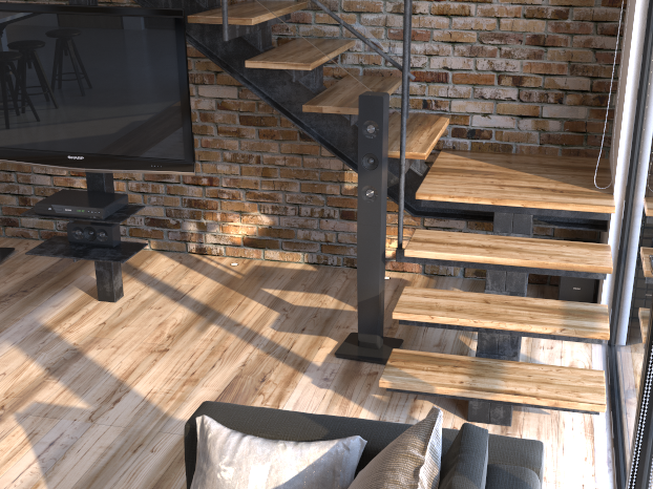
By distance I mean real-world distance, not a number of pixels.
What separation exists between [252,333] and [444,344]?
0.94m

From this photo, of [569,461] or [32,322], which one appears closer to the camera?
[569,461]

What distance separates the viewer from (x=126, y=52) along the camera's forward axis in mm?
4295

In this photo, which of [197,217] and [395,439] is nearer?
[395,439]

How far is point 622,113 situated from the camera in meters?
4.16

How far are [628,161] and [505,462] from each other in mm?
2162

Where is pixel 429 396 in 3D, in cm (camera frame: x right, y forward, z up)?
(44, 394, -65)

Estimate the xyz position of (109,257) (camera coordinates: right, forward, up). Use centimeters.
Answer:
(-105, 456, -7)

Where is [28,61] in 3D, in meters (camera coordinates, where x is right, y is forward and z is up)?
(-1.38, 4.44, 0.85)

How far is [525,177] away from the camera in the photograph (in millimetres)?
4473

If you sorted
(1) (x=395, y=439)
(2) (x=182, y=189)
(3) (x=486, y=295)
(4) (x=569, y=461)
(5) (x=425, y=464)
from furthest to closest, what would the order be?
(2) (x=182, y=189) > (3) (x=486, y=295) > (4) (x=569, y=461) > (1) (x=395, y=439) > (5) (x=425, y=464)

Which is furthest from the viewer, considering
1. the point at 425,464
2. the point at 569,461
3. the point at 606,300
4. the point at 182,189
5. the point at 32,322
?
the point at 182,189

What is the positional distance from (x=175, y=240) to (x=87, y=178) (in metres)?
1.00

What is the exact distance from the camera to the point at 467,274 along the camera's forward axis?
206 inches

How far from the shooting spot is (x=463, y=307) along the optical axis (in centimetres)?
390

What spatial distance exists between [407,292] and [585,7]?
69.4 inches

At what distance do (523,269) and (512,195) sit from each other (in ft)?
1.20

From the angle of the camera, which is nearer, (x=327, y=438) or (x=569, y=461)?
(x=327, y=438)

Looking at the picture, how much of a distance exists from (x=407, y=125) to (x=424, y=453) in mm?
2749

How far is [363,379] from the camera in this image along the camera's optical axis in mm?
4086

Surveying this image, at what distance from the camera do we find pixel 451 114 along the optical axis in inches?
196

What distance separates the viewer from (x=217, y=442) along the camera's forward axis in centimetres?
248

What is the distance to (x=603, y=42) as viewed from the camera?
4.67 meters
